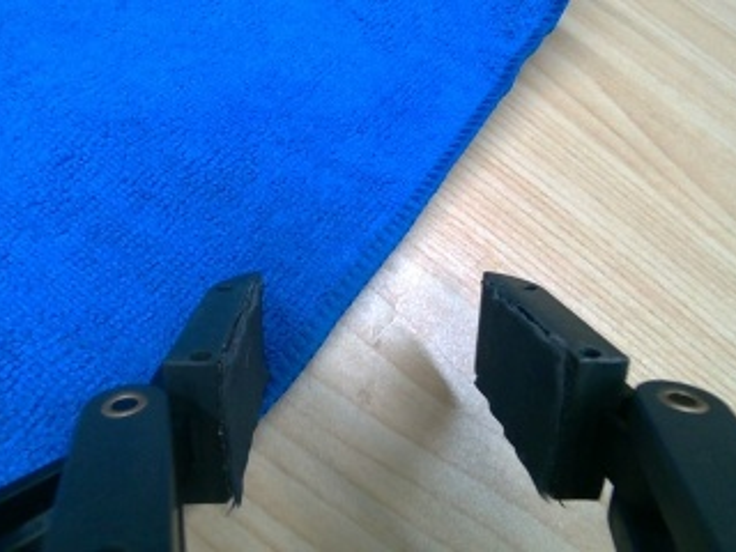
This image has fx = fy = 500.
Q1. Out of the surface at (594, 401) and the cloth seen at (74, 173), which is closer in? Format: JSON
A1. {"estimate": "surface at (594, 401)"}

Q2. dist the cloth seen at (74, 173) to the surface at (550, 35)? I need it in cm. Format: JSON
A2. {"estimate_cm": 15.7}

Q3. Tell me the distance between the surface at (304, 86) and the surface at (339, 196). I need it in cm. Format: JSON
A3. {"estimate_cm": 3.7}

Q4. quick check: the surface at (235, 272) or the surface at (550, 35) closer to cam? Format: JSON
A4. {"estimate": "surface at (235, 272)"}

Q5. Looking at this photo, what's the depth of the surface at (311, 442)? I need it in cm. Format: JSON
A5. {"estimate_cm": 10.5}

Q6. If I drew a straight line from the surface at (594, 401) to the surface at (311, 442), how long would it be? I need it in cm. Format: JSON
A6. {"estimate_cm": 5.9}

Q7. Tell me how far into the scene the surface at (304, 86) sits, measured from the camera. I need it in cm. Format: JSON
A7. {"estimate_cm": 13.2}

